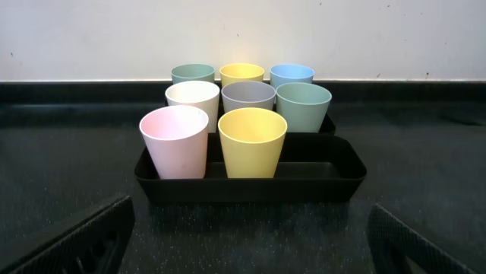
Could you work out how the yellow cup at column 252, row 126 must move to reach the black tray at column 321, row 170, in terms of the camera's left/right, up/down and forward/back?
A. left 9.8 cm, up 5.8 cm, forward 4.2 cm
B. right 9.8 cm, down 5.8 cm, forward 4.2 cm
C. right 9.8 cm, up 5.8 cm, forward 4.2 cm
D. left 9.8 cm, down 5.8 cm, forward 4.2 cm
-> B
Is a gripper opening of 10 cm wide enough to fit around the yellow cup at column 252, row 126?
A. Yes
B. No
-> A
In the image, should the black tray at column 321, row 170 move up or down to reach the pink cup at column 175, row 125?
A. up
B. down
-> A
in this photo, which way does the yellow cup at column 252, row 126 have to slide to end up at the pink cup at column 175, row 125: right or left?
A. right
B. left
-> B
